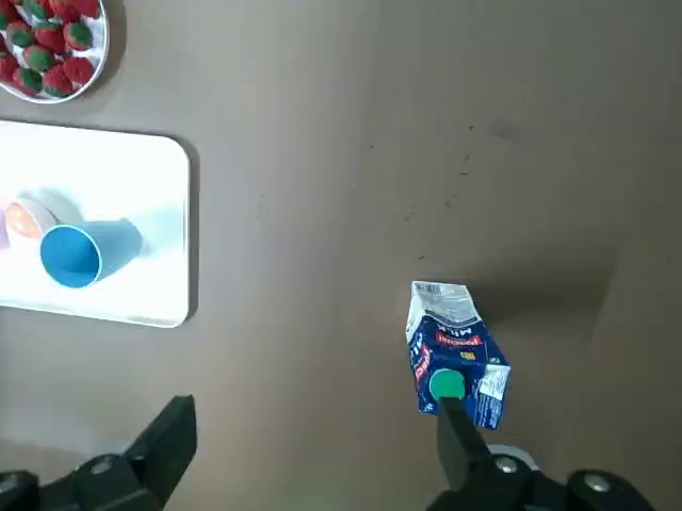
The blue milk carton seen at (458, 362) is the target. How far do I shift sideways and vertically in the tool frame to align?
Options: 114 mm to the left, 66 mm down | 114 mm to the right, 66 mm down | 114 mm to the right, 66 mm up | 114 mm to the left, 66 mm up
114 mm to the right, 66 mm down
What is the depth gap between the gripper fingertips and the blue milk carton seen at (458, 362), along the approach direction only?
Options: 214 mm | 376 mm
214 mm
